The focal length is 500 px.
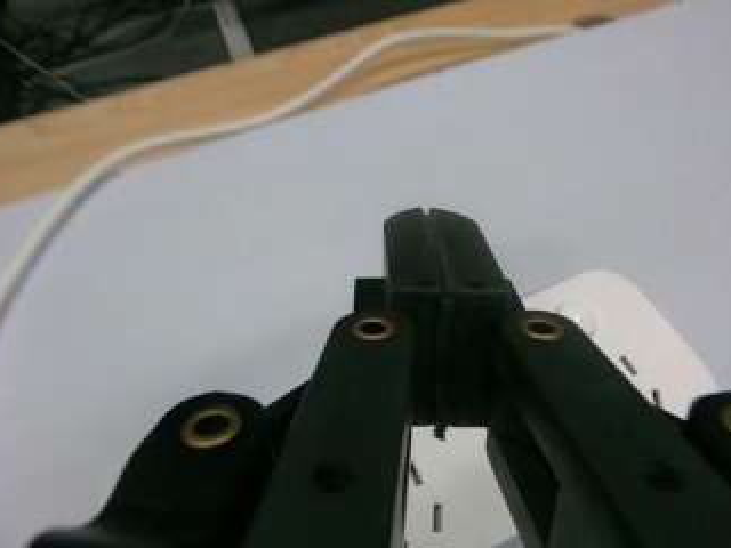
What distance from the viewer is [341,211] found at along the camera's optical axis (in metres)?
0.261

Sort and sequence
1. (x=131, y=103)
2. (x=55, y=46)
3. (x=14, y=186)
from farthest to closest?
1. (x=55, y=46)
2. (x=131, y=103)
3. (x=14, y=186)

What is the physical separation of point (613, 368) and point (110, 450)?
197mm

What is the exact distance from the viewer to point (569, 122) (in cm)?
28.9

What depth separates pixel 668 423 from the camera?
56 mm

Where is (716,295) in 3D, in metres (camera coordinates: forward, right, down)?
(0.219, 0.162, 0.010)

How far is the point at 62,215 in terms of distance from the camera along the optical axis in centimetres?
26.6

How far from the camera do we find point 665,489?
0.050 meters

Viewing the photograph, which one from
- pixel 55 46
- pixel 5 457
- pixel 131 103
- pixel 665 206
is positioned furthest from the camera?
pixel 55 46

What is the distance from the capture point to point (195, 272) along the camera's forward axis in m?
0.244

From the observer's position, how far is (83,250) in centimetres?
25.6

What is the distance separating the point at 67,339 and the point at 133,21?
6.205 ft

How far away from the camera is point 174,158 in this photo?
289 millimetres

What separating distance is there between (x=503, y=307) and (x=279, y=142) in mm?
238

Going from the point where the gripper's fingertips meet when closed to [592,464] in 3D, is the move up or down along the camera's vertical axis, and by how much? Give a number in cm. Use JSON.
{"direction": "down", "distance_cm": 1.8}

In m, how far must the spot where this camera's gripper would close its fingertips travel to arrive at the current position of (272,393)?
0.120

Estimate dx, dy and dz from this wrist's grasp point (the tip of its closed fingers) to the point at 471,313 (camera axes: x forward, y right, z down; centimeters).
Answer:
(-2.9, 0.2, 0.5)

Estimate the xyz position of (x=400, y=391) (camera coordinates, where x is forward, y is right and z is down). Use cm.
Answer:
(6.3, 0.5, 1.5)

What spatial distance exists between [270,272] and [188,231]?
0.173 feet

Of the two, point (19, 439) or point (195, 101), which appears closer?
point (19, 439)

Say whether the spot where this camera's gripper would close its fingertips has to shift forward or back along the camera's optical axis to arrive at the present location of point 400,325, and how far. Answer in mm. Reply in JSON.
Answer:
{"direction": "back", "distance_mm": 34}

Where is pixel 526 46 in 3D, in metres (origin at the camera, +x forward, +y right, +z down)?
(0.334, 0.111, -0.156)

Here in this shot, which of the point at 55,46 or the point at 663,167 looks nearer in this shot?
the point at 663,167

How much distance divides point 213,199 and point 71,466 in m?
0.140

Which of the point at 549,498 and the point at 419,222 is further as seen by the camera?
the point at 419,222

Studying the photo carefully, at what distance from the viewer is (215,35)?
1683 mm

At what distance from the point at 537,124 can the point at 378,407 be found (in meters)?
0.271
